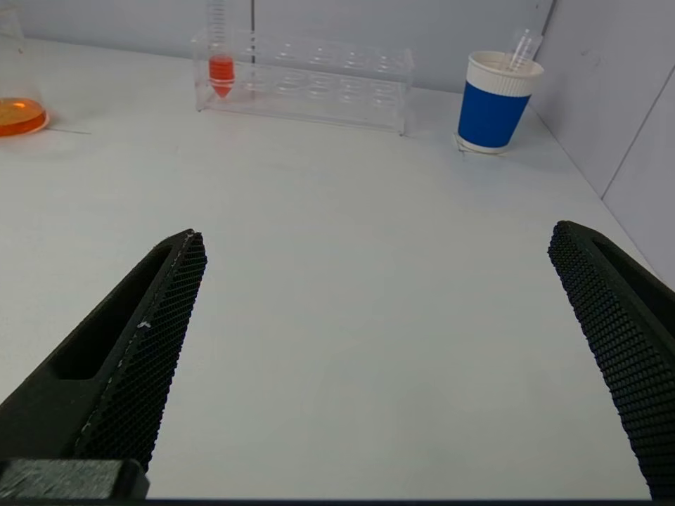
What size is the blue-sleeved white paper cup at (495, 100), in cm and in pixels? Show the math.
Physical size ≈ 8.6 cm
Opposite edges: (481, 152), (504, 71)
Apparent size = √((504 − 481)² + (152 − 71)²) = 84 px
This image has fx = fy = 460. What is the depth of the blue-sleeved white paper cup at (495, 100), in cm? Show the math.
Distance = focal length × physical size / apparent size = 460 × 8.6 / 84 = 47.1 cm
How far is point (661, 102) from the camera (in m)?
0.38
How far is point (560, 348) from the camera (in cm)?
28.9
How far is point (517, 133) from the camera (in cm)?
56.5
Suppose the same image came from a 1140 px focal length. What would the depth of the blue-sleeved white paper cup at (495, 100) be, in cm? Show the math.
Distance = focal length × physical size / apparent size = 1140 × 8.6 / 84 = 116.7 cm
